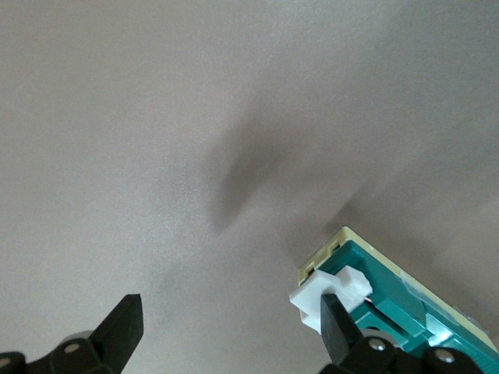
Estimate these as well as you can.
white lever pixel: x=327, y=290
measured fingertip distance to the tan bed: Tan bed not visible
